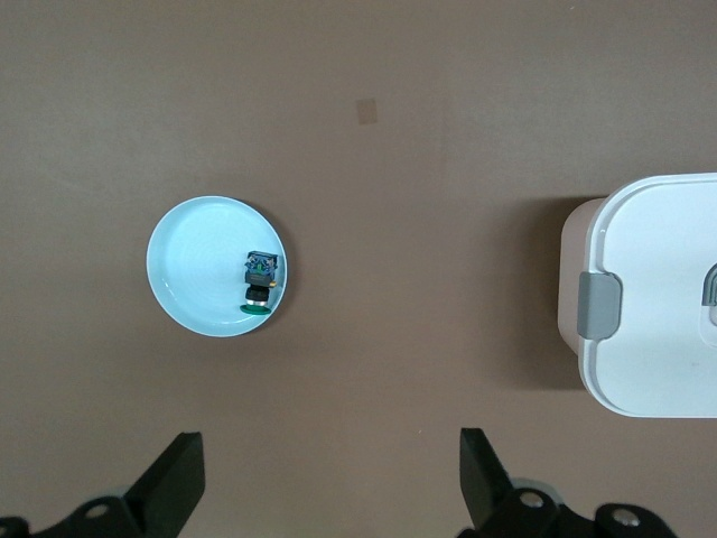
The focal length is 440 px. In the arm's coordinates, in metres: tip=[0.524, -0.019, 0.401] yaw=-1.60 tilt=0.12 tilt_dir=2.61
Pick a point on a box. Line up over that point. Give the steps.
Box: at (661, 302)
Spot straight below the gripper: (371, 261)
Gap right in the picture ≈ 0.278 m
Gap up in the picture ≈ -0.017 m
Picture right, in the arm's axes = (cos(yaw), sin(yaw)) = (cos(-1.60), sin(-1.60)) = (-0.029, -1.000)
Picture up, in the arm's axes = (-sin(yaw), cos(yaw)) = (1.000, -0.029)
Move = gap right · picture right + gap up · picture up = 0.278 · (-0.029, -1.000) + (-0.017) · (1.000, -0.029) = (-0.025, -0.278) m
Target = tip + move = (0.524, -0.019) + (-0.025, -0.278) = (0.499, -0.297) m
Length of the move = √((-0.025)² + (-0.278)²) = 0.279 m
Lined up to begin with (within 0.02 m)? 0.279 ≥ 0.02, so no
